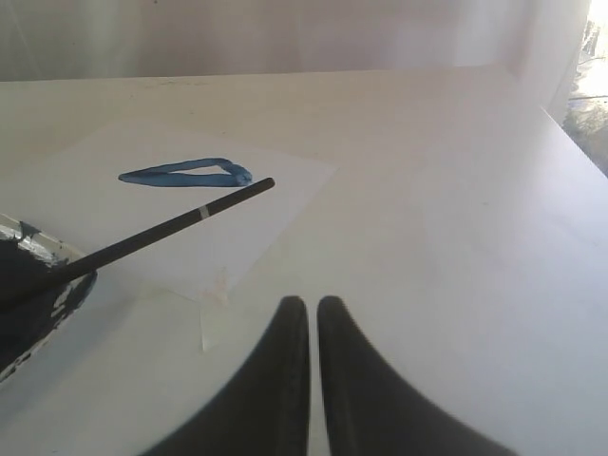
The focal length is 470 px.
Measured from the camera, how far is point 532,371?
0.283 metres

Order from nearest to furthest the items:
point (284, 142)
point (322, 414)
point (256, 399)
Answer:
point (256, 399)
point (322, 414)
point (284, 142)

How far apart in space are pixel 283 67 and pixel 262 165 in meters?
0.357

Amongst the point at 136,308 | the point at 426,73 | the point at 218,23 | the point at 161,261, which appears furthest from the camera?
the point at 218,23

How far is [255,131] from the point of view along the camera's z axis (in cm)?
56.0

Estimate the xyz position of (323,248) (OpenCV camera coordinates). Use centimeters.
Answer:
(1.7, 3.3, 38.1)

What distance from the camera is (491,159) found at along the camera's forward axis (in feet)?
1.588

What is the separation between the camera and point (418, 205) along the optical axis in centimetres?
42.3

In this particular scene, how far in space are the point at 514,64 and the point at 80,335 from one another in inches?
29.28

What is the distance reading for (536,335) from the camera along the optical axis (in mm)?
304

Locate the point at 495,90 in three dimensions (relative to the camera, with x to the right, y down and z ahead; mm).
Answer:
(255, -156, 626)

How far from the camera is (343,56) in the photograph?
77.6cm

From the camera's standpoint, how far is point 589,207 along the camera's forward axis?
0.410 metres

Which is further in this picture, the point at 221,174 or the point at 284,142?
the point at 284,142

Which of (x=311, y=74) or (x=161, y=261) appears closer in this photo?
(x=161, y=261)

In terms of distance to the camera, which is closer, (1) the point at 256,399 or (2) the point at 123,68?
(1) the point at 256,399

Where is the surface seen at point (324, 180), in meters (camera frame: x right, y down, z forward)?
(0.021, -0.027, 0.464)

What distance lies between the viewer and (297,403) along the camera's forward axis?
0.082 metres

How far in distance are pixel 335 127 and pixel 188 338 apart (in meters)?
0.326

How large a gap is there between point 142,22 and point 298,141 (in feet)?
1.353

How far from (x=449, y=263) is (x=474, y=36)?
20.68 inches

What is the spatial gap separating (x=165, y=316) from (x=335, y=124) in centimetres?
32.4

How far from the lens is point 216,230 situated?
40.7 centimetres
